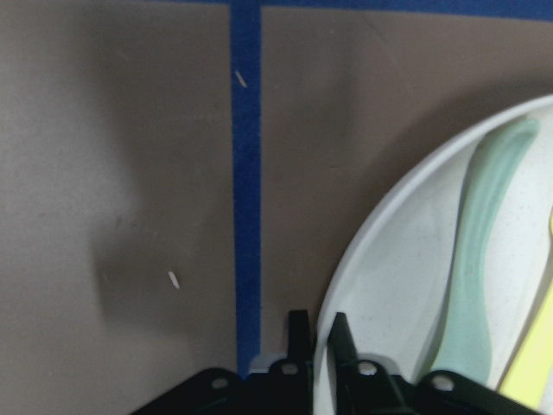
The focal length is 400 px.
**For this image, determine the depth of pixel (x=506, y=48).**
167 mm.

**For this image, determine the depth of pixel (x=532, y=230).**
186 mm.

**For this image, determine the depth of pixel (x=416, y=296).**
180 mm.

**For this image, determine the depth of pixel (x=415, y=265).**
175 mm.

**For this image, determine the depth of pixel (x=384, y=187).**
170 mm.

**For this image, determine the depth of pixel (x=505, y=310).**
197 mm.

